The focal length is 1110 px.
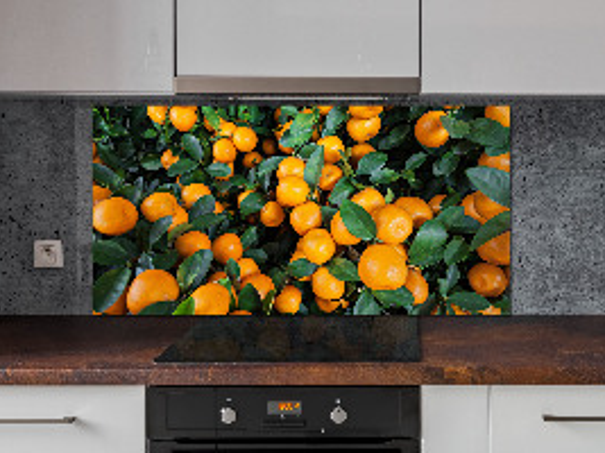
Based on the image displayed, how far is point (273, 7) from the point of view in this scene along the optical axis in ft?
7.26

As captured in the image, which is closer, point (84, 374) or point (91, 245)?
point (84, 374)

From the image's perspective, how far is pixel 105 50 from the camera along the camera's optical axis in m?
2.25

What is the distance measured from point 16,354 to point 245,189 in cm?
71

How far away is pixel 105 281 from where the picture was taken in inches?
105

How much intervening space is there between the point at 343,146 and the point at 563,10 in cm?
65

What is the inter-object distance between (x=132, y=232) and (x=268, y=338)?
559 mm

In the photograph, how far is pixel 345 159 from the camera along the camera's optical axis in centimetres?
259

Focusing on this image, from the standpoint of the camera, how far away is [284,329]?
2393mm

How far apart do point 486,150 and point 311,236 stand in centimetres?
45

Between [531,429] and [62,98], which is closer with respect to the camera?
[531,429]

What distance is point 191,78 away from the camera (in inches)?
87.7

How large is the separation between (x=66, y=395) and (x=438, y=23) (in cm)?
99

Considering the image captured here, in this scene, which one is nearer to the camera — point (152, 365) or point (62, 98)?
point (152, 365)

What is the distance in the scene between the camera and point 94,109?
265 centimetres

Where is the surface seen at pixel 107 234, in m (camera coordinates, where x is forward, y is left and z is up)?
(2.67, 0.45, -0.02)

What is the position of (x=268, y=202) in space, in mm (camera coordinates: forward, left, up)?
(2617, 78, 55)

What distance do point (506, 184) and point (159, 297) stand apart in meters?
0.85

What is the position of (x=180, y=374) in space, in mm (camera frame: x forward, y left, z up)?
(1954, 209, -256)

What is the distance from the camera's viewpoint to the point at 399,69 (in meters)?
2.20

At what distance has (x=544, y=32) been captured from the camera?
85.1 inches
